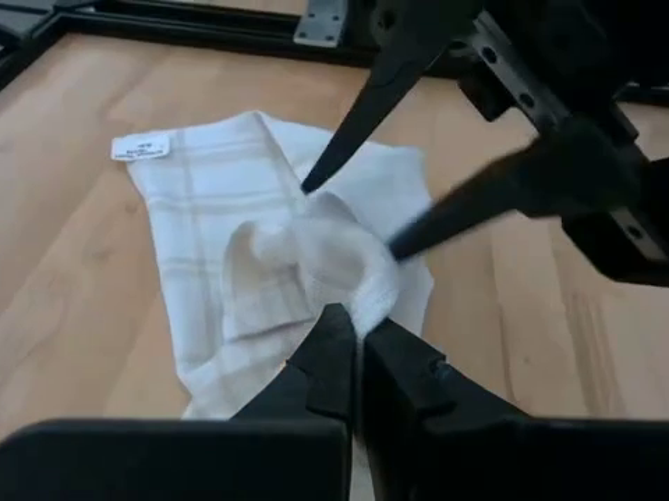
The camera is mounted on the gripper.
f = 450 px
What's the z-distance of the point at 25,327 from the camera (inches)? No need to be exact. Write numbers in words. Eleven inches
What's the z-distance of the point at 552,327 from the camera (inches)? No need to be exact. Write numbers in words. Thirteen inches
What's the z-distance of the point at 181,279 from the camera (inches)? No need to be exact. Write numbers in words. Twelve inches
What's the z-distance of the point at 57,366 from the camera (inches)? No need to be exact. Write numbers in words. Eleven inches
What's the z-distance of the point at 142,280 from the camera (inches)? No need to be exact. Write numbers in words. Twelve inches
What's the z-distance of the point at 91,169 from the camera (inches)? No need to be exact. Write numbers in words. Fifteen inches
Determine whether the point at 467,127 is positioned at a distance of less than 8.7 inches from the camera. No
